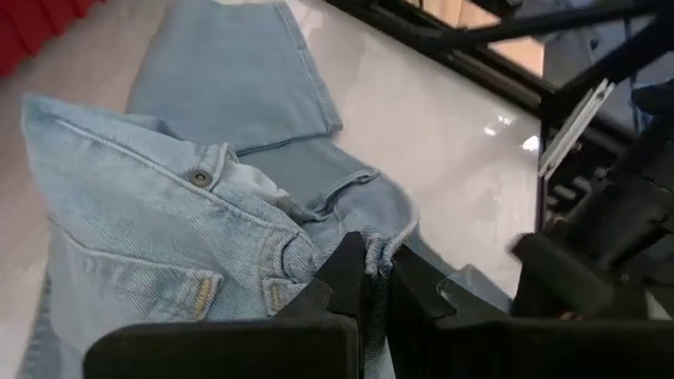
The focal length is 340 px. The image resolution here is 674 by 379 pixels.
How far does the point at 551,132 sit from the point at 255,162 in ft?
1.56

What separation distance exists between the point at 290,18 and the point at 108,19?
0.704ft

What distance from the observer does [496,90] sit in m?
0.55

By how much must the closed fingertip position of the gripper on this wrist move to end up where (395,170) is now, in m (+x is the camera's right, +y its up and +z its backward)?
(0.061, 0.048, -0.330)

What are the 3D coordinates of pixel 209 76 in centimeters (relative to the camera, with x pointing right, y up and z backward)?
(-14.9, 13.2, -38.5)

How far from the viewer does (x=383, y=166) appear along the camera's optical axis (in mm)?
435

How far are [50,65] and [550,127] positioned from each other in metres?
0.67

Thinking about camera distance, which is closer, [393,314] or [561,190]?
[393,314]

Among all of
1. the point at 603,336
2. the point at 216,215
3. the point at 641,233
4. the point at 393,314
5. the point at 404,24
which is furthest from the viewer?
the point at 404,24

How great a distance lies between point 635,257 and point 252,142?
342mm

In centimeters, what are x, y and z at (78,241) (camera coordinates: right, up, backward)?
(-10.6, -2.0, -13.7)

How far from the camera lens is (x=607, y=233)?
225 millimetres

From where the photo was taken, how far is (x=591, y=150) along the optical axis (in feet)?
1.92

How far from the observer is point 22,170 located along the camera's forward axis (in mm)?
303

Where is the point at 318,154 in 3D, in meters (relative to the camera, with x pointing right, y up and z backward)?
(-0.025, 0.045, -0.403)

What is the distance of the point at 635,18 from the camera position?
40.9 cm

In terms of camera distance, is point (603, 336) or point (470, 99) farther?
point (470, 99)

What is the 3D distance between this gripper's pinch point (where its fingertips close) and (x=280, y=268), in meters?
0.04

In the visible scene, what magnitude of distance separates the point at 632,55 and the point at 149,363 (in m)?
0.59

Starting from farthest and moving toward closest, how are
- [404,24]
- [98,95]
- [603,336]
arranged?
[404,24], [98,95], [603,336]

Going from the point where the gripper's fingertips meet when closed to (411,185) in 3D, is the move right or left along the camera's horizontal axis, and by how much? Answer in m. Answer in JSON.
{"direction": "right", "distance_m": 0.081}

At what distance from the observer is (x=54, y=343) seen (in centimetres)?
26.4

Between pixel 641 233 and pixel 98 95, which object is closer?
pixel 641 233

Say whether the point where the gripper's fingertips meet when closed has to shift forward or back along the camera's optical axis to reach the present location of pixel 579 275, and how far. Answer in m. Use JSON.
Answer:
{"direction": "forward", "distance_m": 0.076}

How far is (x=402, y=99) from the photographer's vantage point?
0.49 metres

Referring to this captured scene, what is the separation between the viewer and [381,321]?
0.09 metres

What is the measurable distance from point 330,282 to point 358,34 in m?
0.51
